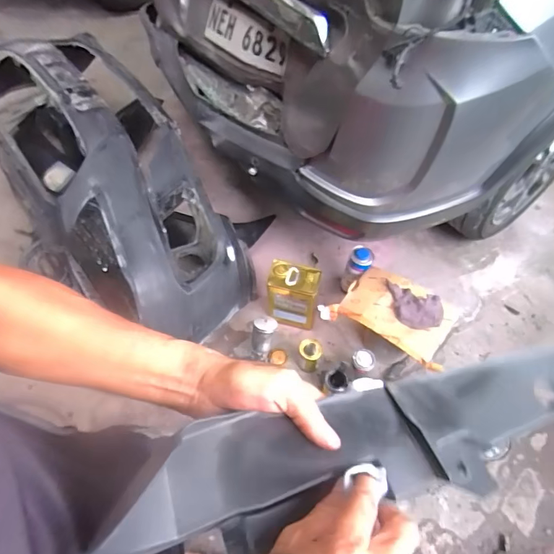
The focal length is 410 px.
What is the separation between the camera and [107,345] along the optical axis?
0.35 meters

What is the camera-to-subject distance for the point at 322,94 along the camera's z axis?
1.09 meters

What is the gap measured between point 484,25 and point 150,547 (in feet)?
3.19

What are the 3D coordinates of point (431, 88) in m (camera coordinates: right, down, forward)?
(0.306, -0.372, 0.819)

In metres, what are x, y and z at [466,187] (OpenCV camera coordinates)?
(0.540, -0.255, 1.161)

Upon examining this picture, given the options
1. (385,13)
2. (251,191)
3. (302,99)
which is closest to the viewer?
(385,13)

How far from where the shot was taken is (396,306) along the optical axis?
1252mm

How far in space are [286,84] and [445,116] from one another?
0.55 meters

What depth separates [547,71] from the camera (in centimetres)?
78.9

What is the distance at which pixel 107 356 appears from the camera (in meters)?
0.35

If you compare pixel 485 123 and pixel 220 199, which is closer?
pixel 485 123

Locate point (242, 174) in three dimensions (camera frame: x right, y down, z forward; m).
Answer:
(-0.142, -0.424, 1.730)

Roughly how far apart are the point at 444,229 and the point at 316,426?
1505 millimetres

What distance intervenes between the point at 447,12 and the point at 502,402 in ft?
2.74

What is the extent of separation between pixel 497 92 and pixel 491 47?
0.09 metres

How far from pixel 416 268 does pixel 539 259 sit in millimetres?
507

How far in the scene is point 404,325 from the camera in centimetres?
122.6

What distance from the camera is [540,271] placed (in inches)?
62.35

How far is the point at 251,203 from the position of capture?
5.630ft

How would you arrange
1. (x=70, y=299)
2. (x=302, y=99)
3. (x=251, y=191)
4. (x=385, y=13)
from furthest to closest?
(x=251, y=191)
(x=302, y=99)
(x=385, y=13)
(x=70, y=299)

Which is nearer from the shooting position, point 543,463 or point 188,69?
point 543,463

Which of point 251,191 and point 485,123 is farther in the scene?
point 251,191

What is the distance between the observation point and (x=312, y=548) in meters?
0.25
